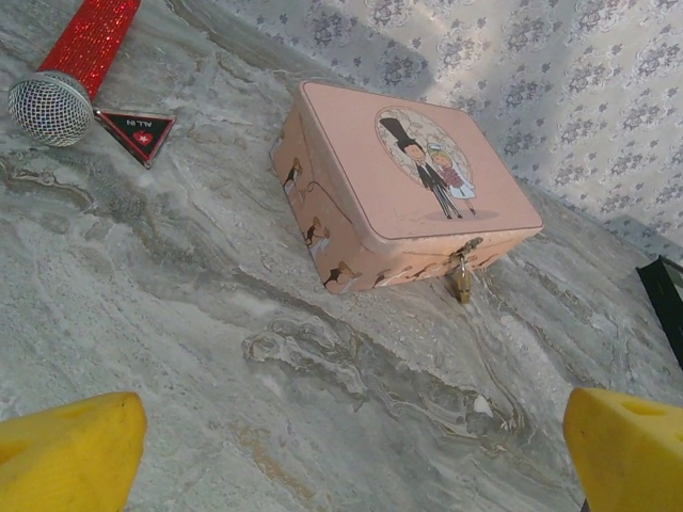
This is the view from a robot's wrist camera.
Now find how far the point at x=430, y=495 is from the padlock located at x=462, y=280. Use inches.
Somewhere around 7.9 inches.
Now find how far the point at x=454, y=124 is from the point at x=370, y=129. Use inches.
Somewhere around 5.5 inches.
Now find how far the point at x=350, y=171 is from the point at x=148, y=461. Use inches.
Somewhere around 9.5 inches.
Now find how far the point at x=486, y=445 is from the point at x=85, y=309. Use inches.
Somewhere around 13.0 inches.
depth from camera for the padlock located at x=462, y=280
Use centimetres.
The depth is 42.6 centimetres.
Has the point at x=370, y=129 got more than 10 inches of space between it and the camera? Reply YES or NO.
YES
